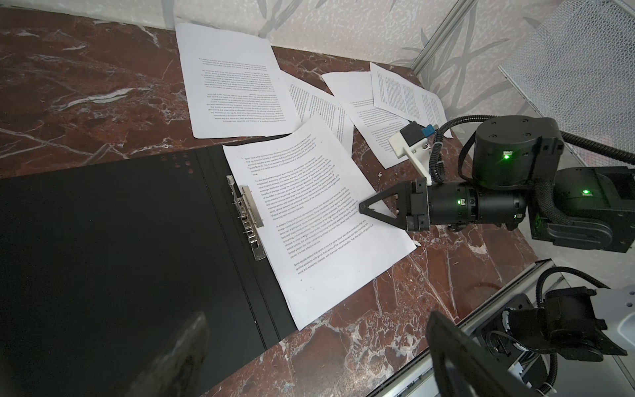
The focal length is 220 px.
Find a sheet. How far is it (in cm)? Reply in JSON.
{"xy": [329, 248], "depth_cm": 38.2}
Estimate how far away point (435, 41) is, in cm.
78.5
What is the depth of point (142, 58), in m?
0.41
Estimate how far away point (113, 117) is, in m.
0.35
